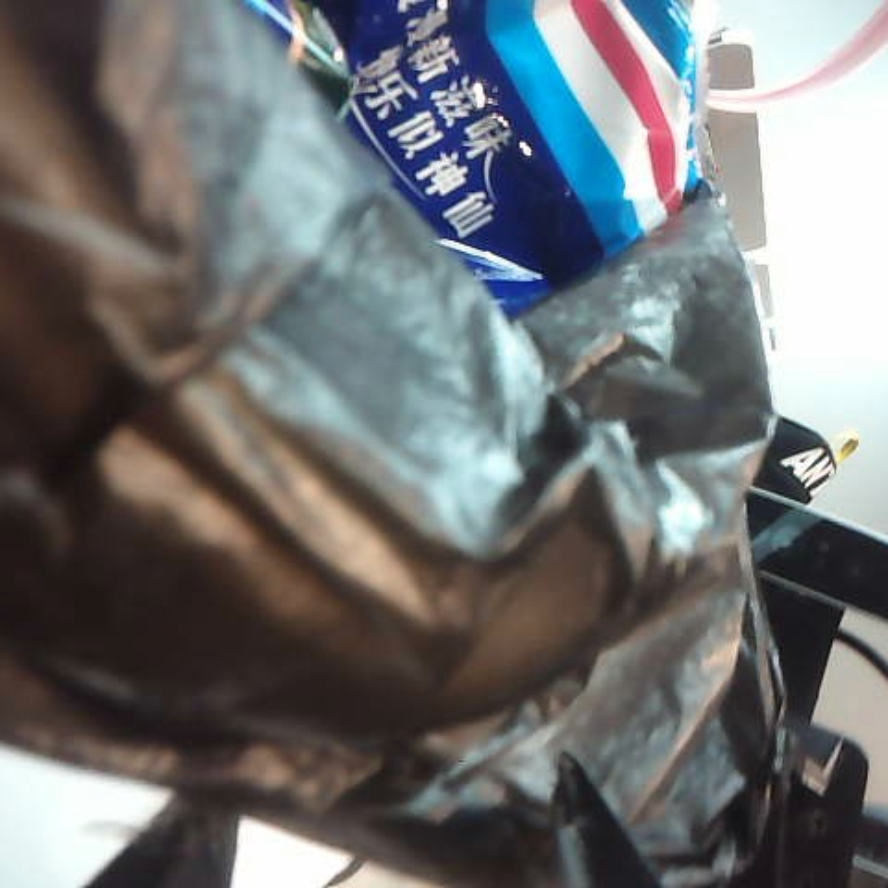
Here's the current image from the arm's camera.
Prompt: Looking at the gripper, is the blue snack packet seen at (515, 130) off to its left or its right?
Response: Right, as far as I can tell.

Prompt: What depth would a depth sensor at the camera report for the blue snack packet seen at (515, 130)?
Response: It's about 170 mm away.

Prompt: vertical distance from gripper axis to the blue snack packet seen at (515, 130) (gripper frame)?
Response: Just 53 mm up.

